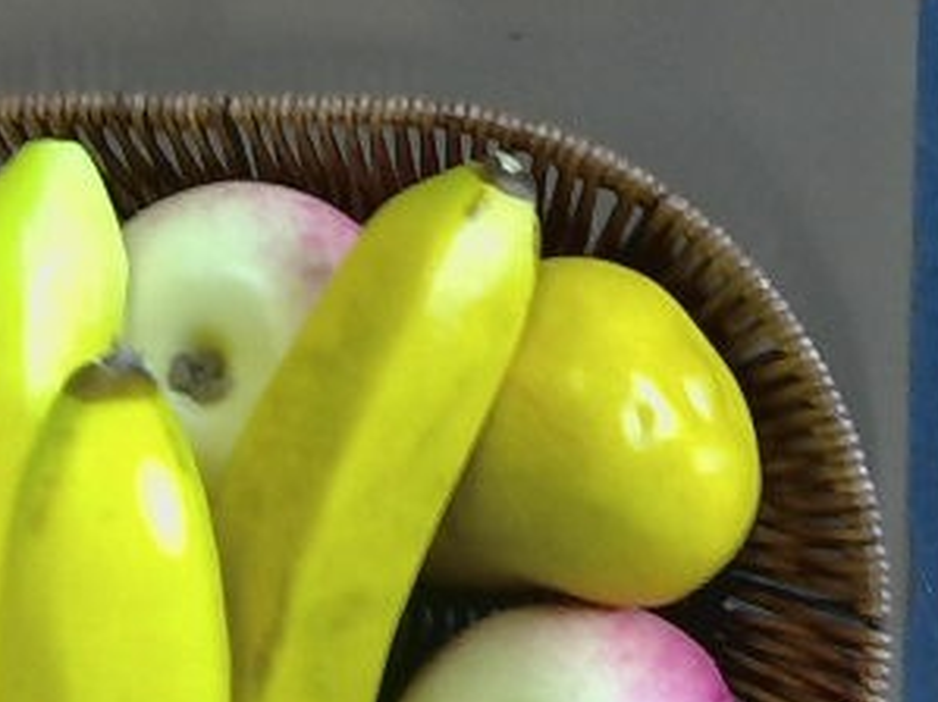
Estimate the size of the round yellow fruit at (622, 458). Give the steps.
True span ≈ 6.5 cm
Opposite edges: (570, 594), (680, 307)
Span in the image = √((680 - 570)² + (594 - 307)²) = 307 px
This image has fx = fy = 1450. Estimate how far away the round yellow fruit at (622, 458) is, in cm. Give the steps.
Depth = focal length × true span / span in the image = 1450 × 6.5 / 307 = 30.7 cm
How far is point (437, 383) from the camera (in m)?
0.276
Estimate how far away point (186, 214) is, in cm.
32.2
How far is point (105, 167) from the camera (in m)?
0.360
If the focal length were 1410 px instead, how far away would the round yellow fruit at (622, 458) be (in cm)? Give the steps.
Depth = focal length × true span / span in the image = 1410 × 6.5 / 307 = 29.9 cm
